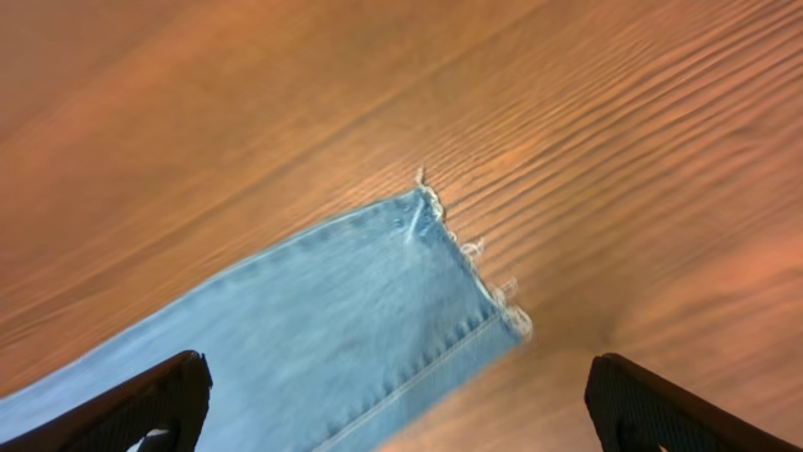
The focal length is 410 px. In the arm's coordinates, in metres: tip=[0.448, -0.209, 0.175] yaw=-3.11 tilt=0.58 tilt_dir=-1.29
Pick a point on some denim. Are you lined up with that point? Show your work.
Denim: pixel (346, 324)
Where the gripper would land: (441, 314)
Error right in the image ~ -0.063 m
Error up in the image ~ -0.008 m
Image right, in the arm's axes = (cos(yaw), sin(yaw)) = (cos(-3.11), sin(-3.11)) = (-1.000, -0.032)
Image up, in the arm's axes = (-sin(yaw), cos(yaw)) = (0.032, -1.000)
Move = error right * image right + error up * image up = -0.063 * (-1.000, -0.032) + (-0.008) * (0.032, -1.000) = (0.063, 0.010) m
New position = tip + move = (0.448, -0.209) + (0.063, 0.010) = (0.511, -0.199) m
Distance to move = sqrt(0.063**2 + 0.010**2) = 0.064 m
Lined up (within 0.02 m)? 0.064 >= 0.02, so no
